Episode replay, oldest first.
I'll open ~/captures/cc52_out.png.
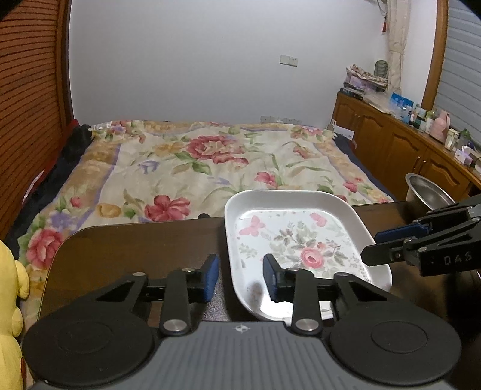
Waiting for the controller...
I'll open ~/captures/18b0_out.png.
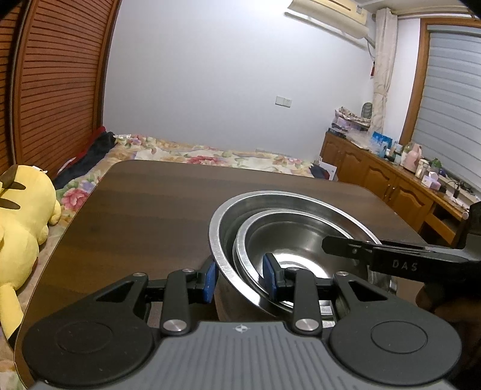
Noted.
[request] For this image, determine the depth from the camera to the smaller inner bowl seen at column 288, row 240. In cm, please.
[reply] 23.4 centimeters
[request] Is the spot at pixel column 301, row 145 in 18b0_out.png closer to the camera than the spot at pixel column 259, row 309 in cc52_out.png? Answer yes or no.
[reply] no
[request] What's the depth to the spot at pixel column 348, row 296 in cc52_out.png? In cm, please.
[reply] 7.4 centimeters
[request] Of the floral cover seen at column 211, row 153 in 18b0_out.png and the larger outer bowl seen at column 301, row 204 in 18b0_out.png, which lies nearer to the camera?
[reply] the larger outer bowl
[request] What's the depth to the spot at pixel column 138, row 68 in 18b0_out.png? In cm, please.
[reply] 165.2 centimeters
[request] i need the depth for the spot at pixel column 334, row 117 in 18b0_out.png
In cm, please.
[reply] 223.8 centimeters
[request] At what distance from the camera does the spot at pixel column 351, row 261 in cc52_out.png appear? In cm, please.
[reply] 20.4 centimeters
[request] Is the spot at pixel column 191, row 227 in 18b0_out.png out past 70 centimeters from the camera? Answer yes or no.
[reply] no
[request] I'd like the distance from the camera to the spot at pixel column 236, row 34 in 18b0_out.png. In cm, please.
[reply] 166.2 centimeters
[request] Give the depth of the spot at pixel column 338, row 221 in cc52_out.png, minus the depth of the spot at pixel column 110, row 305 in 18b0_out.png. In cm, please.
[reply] 18.6 centimeters
